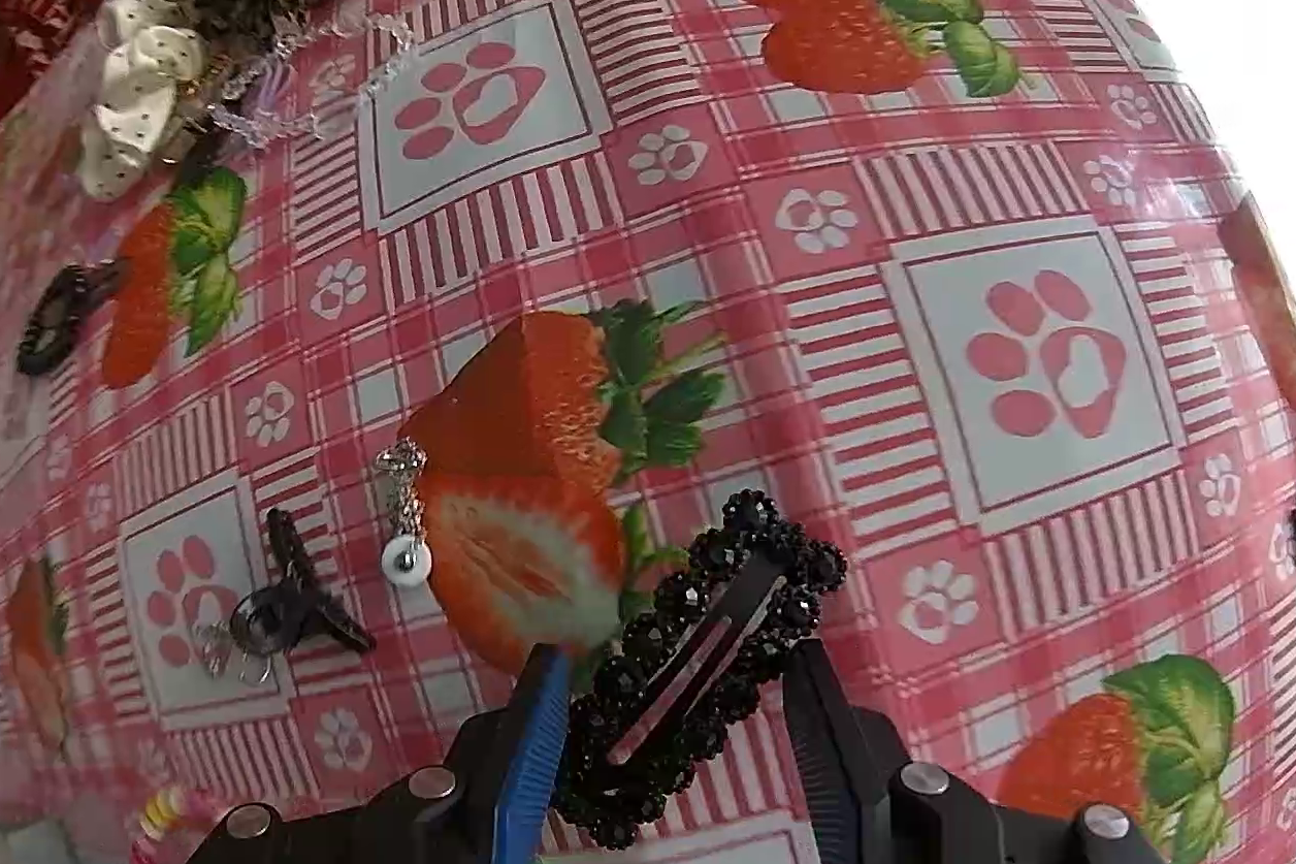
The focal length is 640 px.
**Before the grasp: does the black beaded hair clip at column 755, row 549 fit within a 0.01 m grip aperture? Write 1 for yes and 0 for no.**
0

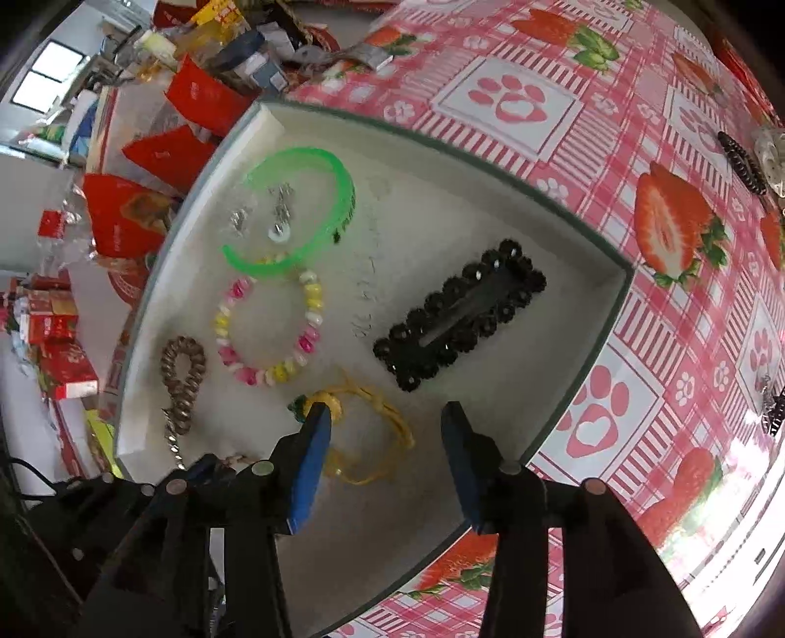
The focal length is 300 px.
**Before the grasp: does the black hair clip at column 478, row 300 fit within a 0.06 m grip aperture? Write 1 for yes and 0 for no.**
1

